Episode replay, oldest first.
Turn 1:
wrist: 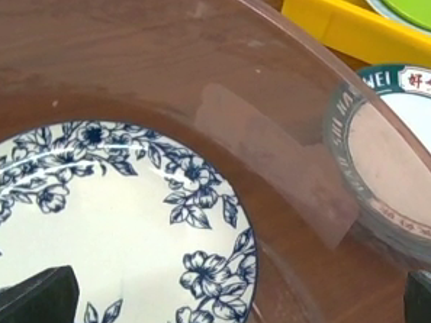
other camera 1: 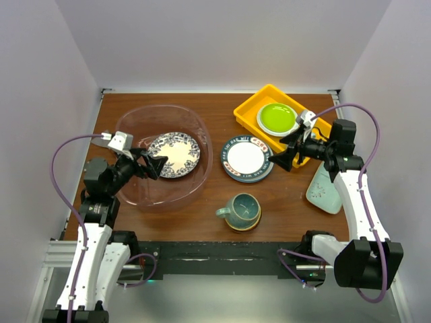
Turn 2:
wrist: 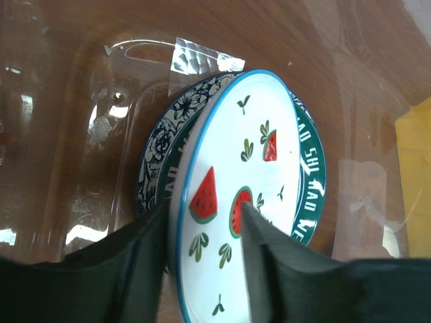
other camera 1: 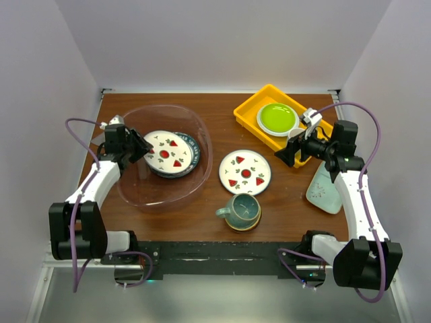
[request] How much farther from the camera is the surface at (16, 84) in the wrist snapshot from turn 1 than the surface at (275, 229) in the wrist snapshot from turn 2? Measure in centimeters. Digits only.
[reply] 31.6
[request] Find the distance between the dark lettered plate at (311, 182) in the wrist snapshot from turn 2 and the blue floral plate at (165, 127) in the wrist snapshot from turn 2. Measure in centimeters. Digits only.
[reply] 17.4
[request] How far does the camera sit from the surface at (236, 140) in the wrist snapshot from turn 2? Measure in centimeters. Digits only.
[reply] 17.0
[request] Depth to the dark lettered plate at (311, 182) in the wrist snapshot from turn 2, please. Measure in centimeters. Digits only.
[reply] 28.9
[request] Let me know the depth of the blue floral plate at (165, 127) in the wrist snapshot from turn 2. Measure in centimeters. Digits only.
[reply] 20.2
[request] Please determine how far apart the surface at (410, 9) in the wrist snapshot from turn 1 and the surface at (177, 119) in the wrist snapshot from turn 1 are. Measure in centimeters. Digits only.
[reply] 31.1
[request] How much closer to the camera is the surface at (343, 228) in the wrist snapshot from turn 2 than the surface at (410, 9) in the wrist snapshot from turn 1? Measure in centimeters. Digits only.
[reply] 29.9
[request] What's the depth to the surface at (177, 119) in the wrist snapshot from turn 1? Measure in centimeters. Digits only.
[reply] 44.6
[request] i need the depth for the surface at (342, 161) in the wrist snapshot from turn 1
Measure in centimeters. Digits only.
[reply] 35.4
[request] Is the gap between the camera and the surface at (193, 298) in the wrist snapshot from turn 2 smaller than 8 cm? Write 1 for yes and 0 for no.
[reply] 0
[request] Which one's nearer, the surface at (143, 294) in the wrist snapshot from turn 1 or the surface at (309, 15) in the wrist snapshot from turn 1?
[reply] surface at (143, 294) in the wrist snapshot from turn 1
